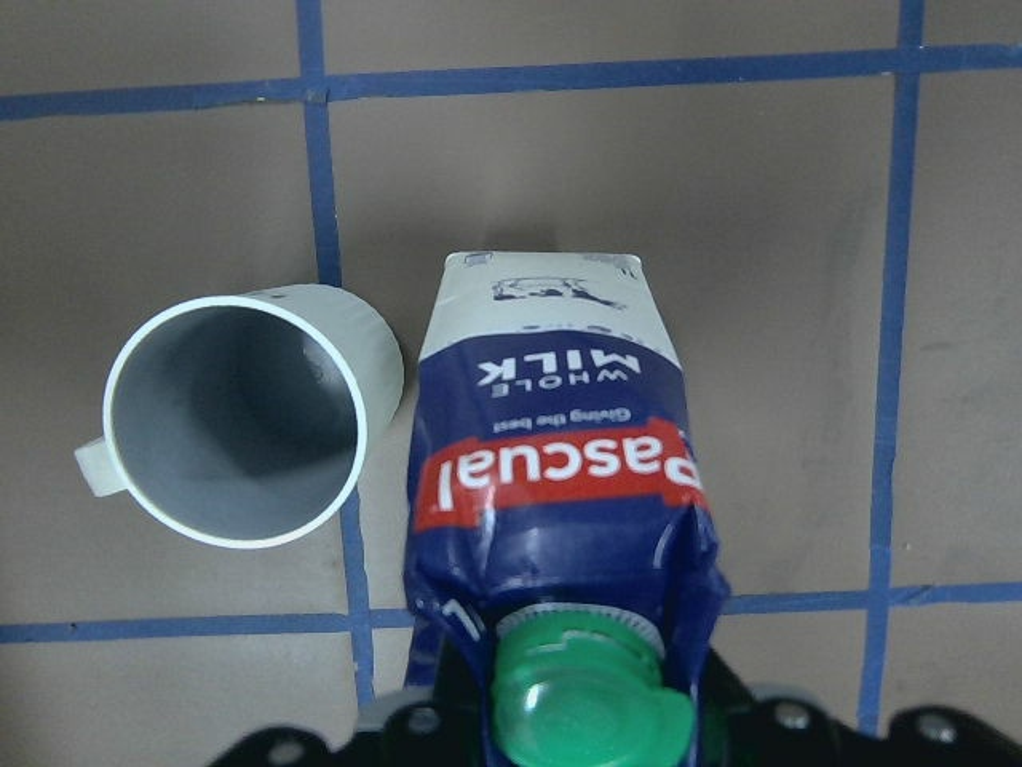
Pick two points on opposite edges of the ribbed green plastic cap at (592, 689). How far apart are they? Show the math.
Real size ≈ 3.0 cm
Endpoints: (492, 689), (671, 689)
Size in the image = 671 - 492 = 179 px
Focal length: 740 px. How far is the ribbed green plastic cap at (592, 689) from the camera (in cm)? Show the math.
Depth = focal length * real size / size in the image = 740 * 3.0 / 179 = 12.4 cm
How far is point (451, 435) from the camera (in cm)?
14.5
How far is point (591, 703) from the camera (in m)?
0.120
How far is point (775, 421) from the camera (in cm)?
33.3
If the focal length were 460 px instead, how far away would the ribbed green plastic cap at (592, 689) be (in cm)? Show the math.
Depth = focal length * real size / size in the image = 460 * 3.0 / 179 = 7.7 cm
